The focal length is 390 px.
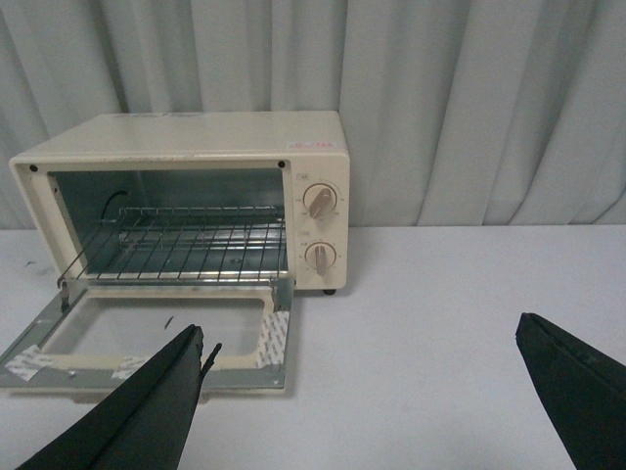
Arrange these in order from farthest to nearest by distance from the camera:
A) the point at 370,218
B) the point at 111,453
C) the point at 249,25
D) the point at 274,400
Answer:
1. the point at 370,218
2. the point at 249,25
3. the point at 274,400
4. the point at 111,453

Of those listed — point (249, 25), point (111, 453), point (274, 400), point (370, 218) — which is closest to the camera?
point (111, 453)

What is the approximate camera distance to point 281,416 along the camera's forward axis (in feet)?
1.222

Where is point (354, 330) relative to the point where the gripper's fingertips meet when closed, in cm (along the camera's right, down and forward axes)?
(4.2, 8.8, 37.5)

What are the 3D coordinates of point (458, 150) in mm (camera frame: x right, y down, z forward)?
(214, -132, 574)

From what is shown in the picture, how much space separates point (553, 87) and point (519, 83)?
0.073 m

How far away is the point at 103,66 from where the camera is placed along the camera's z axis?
527mm

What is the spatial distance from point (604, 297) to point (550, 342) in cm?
57.4

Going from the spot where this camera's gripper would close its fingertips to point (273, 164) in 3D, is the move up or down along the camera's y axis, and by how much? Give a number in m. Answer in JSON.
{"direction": "up", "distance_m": 0.101}

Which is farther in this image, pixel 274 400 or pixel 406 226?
pixel 406 226

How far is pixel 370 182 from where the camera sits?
60.8cm

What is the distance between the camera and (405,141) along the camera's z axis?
58.1cm

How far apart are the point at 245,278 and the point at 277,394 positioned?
0.149m

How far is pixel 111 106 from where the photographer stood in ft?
1.803

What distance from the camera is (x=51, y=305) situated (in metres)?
0.439

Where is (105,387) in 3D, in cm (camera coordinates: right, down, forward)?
(-19.7, 14.0, 36.6)

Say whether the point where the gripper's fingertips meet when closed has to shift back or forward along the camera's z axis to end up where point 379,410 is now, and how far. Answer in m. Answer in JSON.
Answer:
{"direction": "forward", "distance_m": 0.280}

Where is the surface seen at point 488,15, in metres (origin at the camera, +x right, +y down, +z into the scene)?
(0.216, -0.277, 0.476)

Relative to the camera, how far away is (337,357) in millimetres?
438

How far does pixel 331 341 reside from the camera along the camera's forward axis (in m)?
0.455

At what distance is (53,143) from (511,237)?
69.3 centimetres

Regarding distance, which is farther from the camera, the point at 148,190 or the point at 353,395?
the point at 148,190

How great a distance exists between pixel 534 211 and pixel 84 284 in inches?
26.50

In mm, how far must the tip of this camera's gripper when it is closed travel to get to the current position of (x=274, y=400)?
321

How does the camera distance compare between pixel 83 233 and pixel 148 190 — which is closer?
pixel 83 233

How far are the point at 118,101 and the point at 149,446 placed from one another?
59.6cm

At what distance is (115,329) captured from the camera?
45.0 centimetres
